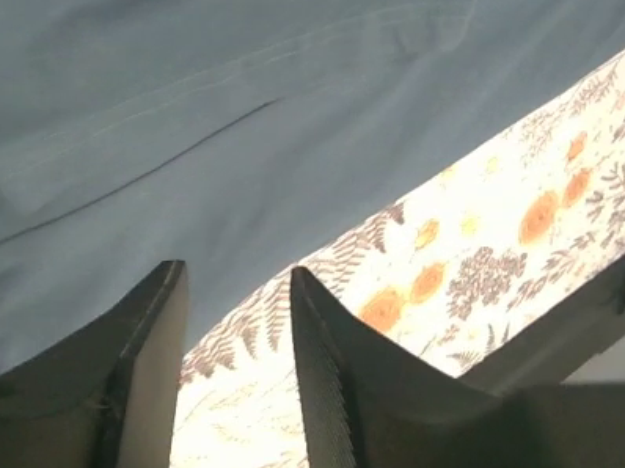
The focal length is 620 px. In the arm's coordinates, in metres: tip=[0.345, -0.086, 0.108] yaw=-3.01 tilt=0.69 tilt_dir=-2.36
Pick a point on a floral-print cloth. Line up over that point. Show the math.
Floral-print cloth: pixel (462, 263)
Where the gripper would land: (91, 150)
Error right in the image ≈ 0.231 m
Error up in the image ≈ -0.129 m
Image right, in the arm's axes = (cos(yaw), sin(yaw)) = (cos(-3.01), sin(-3.01)) = (-0.991, -0.131)
Image up, in the arm's axes = (-sin(yaw), cos(yaw)) = (0.131, -0.991)
Move = error right × image right + error up × image up = 0.231 × (-0.991, -0.131) + (-0.129) × (0.131, -0.991) = (-0.246, 0.098) m
Goal = tip + move = (0.345, -0.086) + (-0.246, 0.098) = (0.099, 0.012) m
Length of the move = √((-0.246)² + 0.098²) = 0.265 m
Already lined up (within 0.02 m)? 0.265 ≥ 0.02, so no
